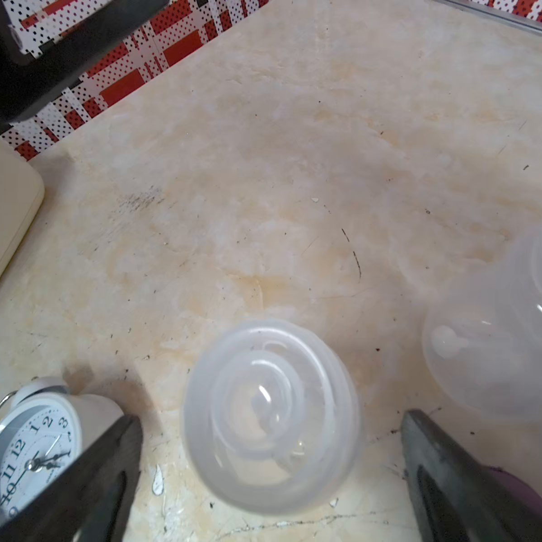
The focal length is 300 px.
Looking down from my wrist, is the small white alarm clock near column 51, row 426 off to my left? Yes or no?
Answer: yes
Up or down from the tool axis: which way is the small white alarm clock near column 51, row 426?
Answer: Down.
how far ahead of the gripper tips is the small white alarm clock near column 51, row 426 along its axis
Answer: 6.9 centimeters.
